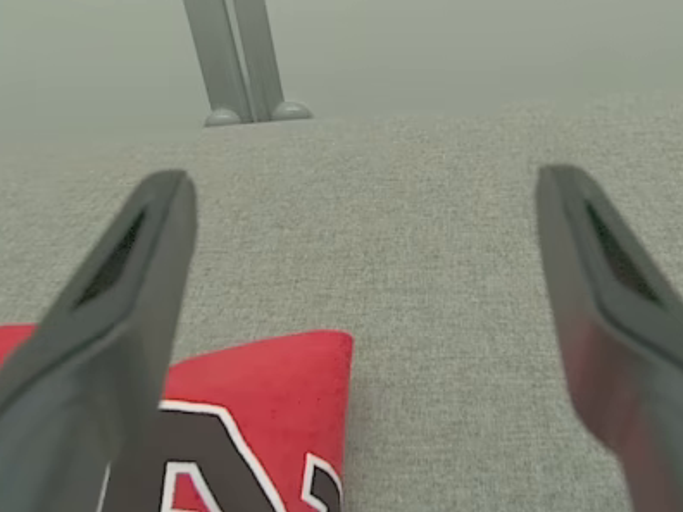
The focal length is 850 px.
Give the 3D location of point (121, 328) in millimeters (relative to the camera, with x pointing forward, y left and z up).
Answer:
(86, 22, -7)

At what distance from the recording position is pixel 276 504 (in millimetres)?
236

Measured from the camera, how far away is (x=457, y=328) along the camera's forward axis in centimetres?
31.8

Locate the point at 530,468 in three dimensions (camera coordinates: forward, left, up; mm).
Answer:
(267, -56, -63)

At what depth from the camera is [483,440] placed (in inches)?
10.94

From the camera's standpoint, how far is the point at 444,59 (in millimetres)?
794

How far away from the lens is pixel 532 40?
30.45 inches

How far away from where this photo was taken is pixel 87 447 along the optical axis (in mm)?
81

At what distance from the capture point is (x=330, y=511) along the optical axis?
0.807 feet

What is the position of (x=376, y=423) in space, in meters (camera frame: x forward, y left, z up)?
(0.289, -0.012, -0.054)

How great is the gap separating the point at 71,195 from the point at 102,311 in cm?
38.5

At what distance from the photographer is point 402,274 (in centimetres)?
34.8

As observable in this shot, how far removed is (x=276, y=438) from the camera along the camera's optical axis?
0.25 m

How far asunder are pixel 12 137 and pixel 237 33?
0.899 ft

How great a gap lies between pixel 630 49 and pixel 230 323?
57.4cm

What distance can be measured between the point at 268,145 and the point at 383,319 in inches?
7.07

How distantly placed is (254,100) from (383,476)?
24.28 inches
